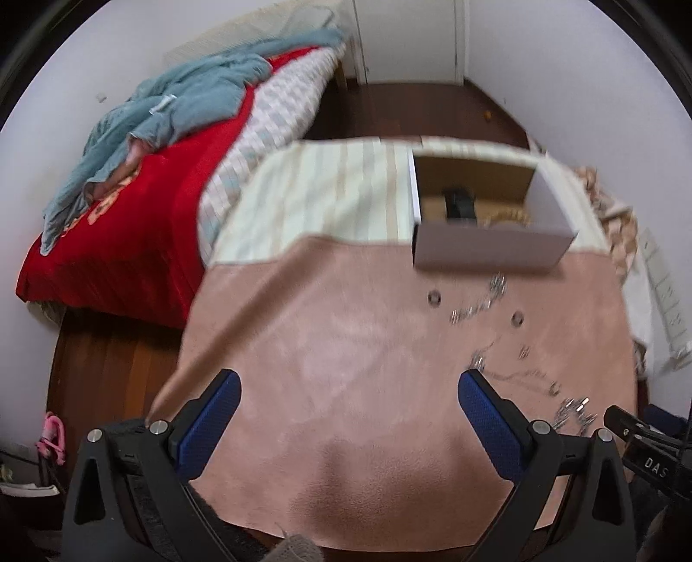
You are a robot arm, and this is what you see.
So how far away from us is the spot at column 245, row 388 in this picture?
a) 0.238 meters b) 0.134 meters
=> a)
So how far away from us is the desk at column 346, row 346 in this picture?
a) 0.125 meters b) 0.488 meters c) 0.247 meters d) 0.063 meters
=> c)
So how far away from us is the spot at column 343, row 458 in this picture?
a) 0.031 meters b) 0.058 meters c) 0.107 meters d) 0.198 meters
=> d)
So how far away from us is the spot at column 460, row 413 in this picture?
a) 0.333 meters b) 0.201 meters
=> b)
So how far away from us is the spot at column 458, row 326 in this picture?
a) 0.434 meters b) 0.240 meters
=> b)
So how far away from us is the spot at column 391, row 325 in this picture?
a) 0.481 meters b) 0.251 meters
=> b)
